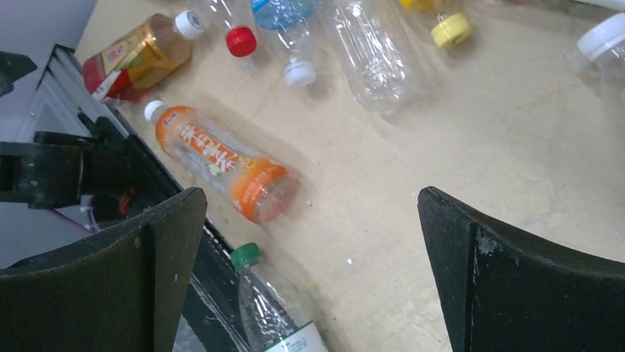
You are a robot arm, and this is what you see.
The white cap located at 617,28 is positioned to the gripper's right.
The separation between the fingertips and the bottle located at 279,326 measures 24 cm.
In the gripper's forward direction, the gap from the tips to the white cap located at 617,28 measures 13 cm.
